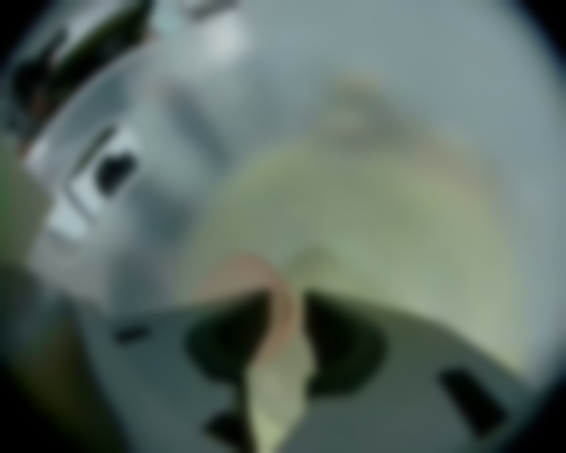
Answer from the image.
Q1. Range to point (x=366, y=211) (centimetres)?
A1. About 20.7 centimeters.

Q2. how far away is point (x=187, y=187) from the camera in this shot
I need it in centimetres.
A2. About 30.3 centimeters.

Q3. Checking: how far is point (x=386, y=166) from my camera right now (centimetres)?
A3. About 20.9 centimeters.

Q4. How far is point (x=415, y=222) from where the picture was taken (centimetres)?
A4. About 17.3 centimeters.

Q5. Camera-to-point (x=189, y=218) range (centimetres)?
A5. About 31.5 centimeters.

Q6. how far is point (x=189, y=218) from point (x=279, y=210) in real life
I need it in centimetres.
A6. About 23.6 centimeters.

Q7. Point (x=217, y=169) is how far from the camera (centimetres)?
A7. About 30.6 centimeters.

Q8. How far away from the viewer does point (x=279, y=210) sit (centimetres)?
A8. About 25.6 centimeters.

